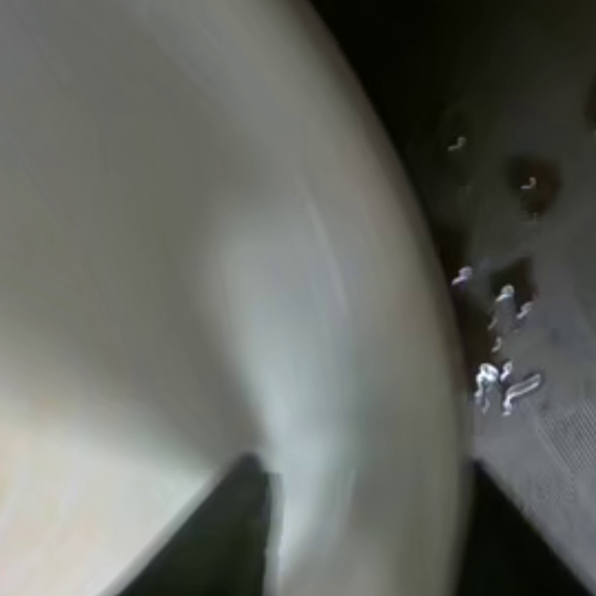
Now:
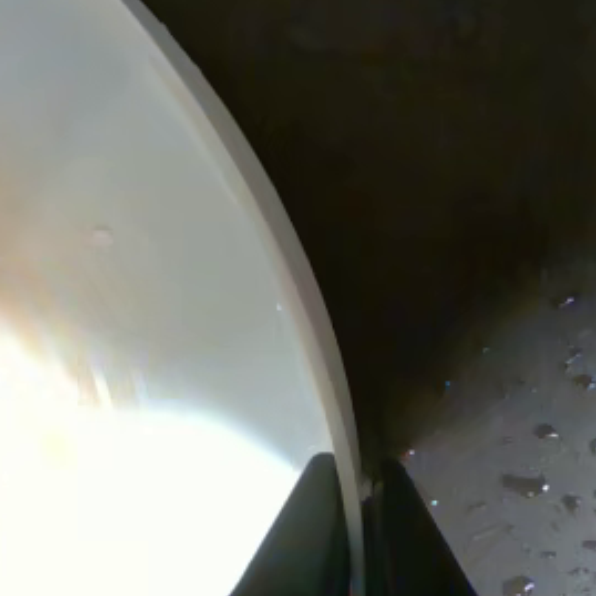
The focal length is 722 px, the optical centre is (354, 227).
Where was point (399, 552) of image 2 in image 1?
on the gripper
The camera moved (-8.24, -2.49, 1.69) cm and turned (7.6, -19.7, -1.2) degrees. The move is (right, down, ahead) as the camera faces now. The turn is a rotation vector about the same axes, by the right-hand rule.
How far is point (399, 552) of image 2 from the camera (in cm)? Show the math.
Match in image 1: it moves with the camera, so can't triangulate
Depth ≈ 6.7 cm
